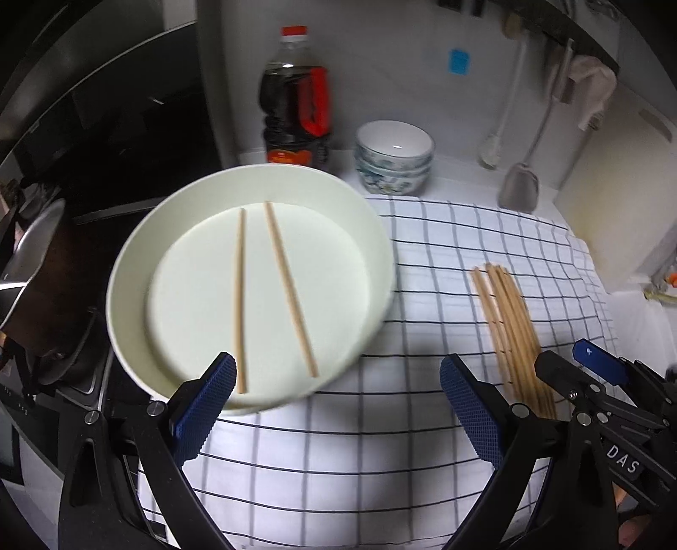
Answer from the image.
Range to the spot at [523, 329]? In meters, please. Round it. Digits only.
0.27

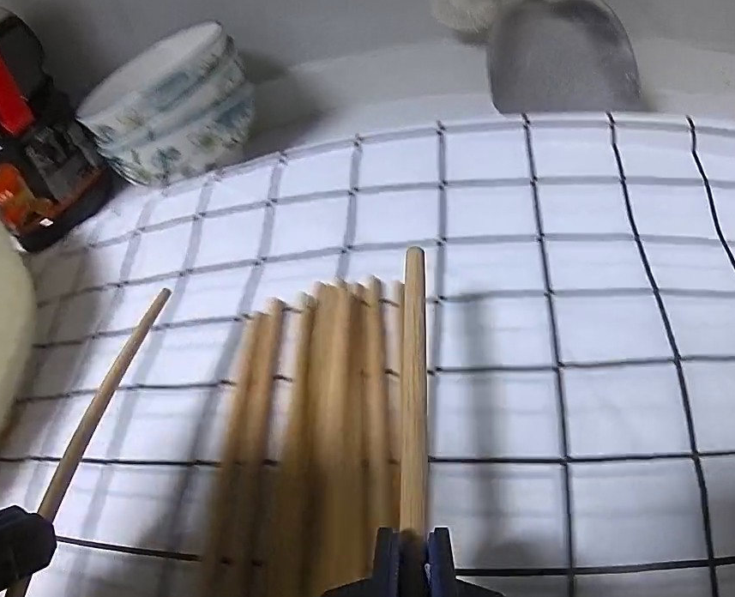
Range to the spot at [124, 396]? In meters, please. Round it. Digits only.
0.23

